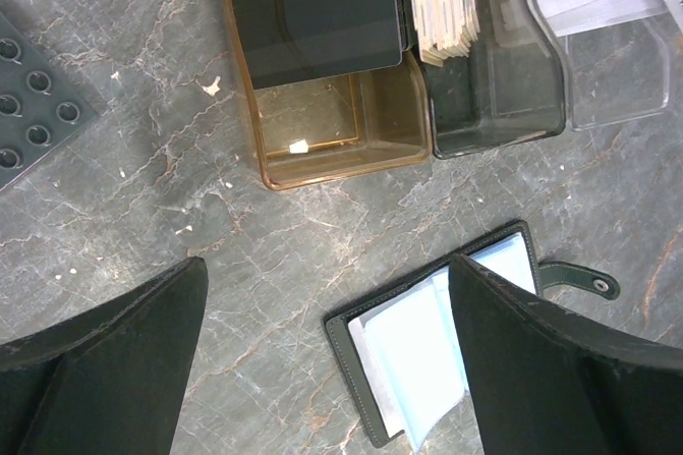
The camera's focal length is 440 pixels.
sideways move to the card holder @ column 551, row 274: right: 16.4 centimeters
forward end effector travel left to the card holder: 8.8 centimeters
